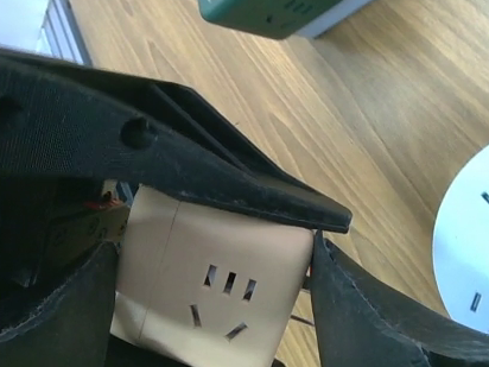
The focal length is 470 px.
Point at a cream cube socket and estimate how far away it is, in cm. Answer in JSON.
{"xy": [209, 282], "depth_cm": 13.8}
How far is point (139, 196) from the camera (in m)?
0.14
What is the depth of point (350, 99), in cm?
26.8
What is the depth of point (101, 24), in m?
0.55
